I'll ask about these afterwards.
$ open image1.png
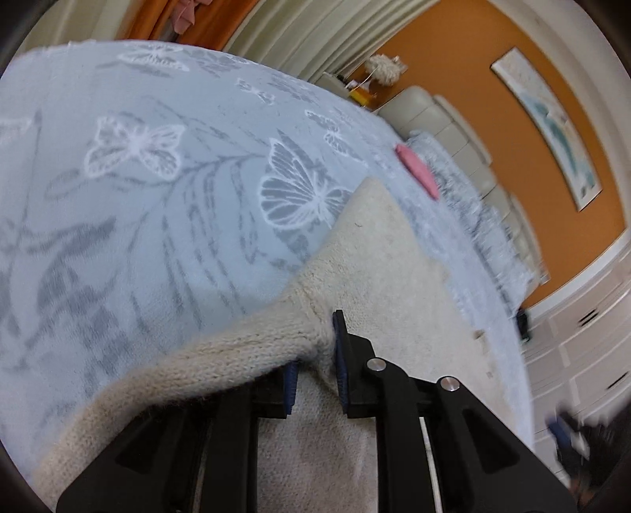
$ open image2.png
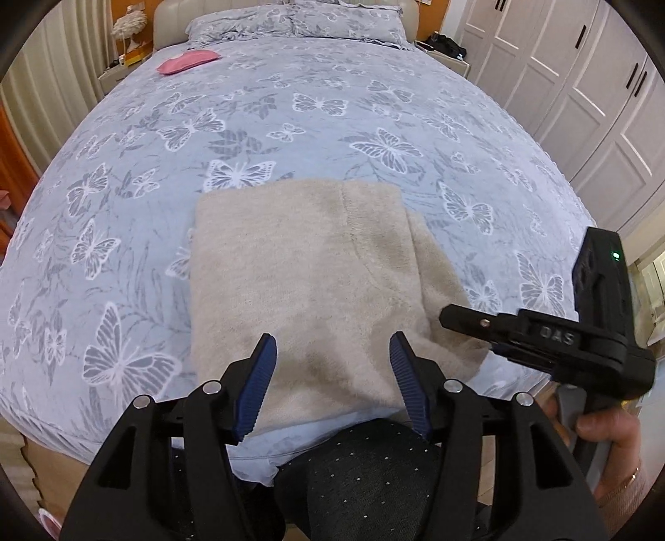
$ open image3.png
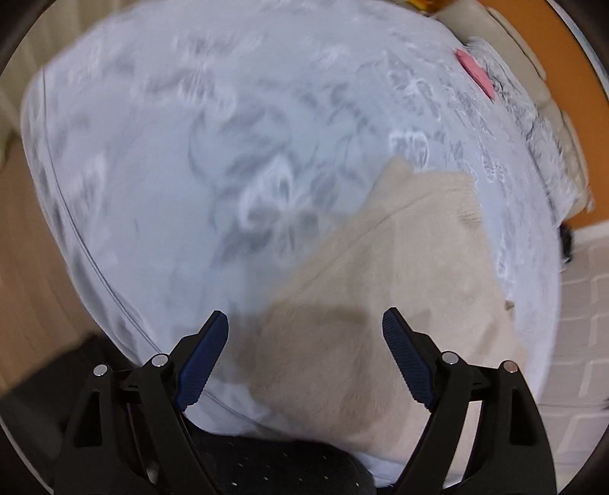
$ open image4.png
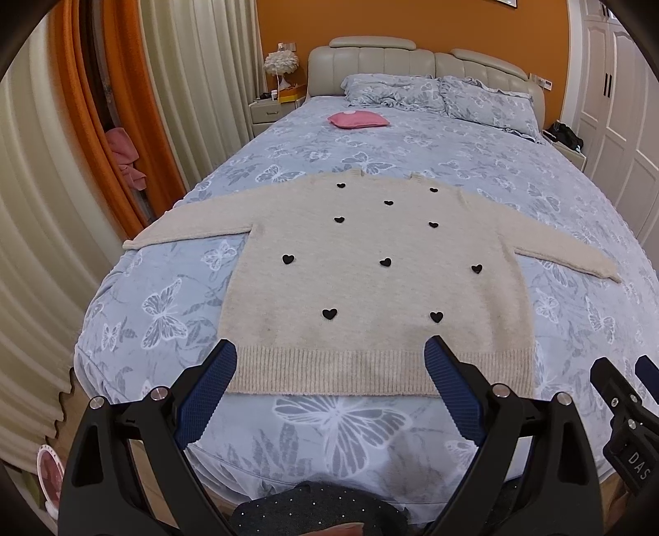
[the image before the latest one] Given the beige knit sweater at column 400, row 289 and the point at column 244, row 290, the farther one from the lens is the beige knit sweater at column 400, row 289.
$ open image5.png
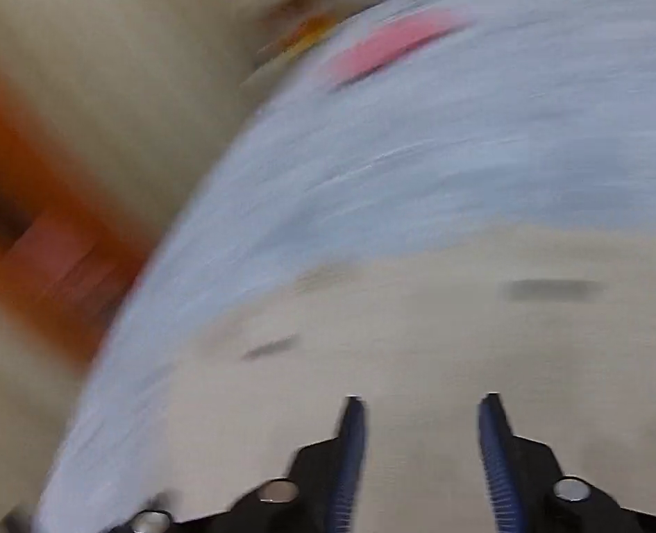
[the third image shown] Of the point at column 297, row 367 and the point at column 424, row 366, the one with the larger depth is the point at column 297, row 367.
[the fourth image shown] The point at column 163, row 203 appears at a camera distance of 118.6 cm.
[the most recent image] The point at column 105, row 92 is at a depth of 126.4 cm.
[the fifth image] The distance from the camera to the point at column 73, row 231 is 120.4 cm.
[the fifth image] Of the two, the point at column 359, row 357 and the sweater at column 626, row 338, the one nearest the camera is the sweater at column 626, row 338.
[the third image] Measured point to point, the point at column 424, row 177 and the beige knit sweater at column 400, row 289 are 12.1 cm apart.
